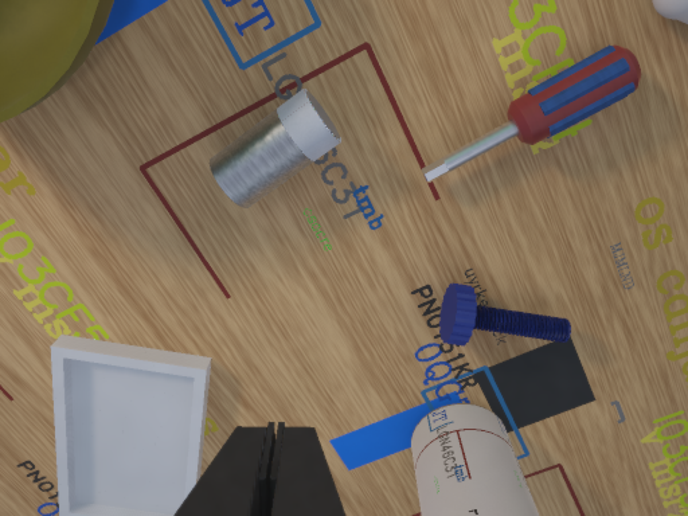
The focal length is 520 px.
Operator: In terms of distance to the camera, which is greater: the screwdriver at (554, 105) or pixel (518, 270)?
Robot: pixel (518, 270)
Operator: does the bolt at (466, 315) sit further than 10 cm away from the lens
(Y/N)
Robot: Y
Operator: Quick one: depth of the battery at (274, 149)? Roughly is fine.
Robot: 21 cm
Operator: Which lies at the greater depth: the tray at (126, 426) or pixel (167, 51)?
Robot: the tray at (126, 426)
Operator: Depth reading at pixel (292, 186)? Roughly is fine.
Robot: 24 cm
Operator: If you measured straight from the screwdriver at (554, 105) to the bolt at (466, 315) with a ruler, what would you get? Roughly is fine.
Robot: 9 cm
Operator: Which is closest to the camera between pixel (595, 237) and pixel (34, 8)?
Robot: pixel (34, 8)
